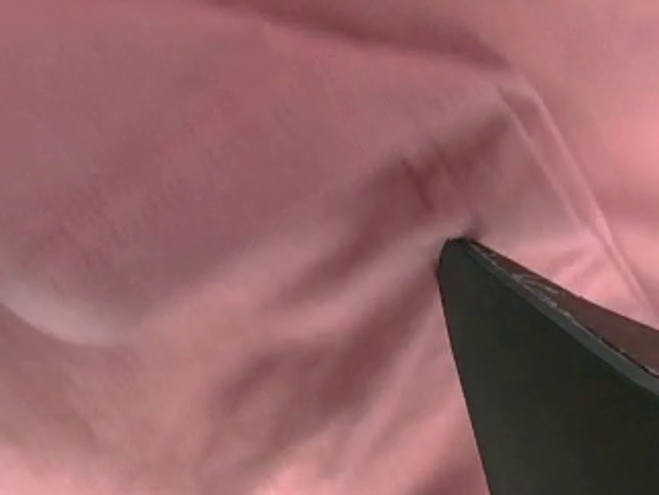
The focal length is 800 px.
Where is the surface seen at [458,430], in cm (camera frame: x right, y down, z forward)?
(2.5, 3.6, 17.1)

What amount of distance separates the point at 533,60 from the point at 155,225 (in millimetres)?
71

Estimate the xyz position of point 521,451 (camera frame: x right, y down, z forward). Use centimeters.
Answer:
(2.6, 2.8, 12.2)

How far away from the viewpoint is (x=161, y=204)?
13.0 centimetres

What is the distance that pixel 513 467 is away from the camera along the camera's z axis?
12.5 centimetres

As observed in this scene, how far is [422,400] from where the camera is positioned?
0.165 m

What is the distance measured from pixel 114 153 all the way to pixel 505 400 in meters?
0.071

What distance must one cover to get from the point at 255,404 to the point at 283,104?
63mm

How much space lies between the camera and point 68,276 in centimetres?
13.2

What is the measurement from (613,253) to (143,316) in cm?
9.1

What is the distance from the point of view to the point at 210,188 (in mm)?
131

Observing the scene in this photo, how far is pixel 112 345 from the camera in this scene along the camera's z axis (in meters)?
0.147

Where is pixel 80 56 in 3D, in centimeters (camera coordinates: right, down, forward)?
(-3.9, -3.0, 11.9)

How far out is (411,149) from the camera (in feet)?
0.447

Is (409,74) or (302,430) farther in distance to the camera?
(302,430)

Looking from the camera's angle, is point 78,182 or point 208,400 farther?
point 208,400

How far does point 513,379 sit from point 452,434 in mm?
51

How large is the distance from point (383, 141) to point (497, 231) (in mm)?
29

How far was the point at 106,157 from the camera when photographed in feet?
0.411

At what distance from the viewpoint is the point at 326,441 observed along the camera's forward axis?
6.54 inches

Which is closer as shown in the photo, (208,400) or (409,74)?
(409,74)
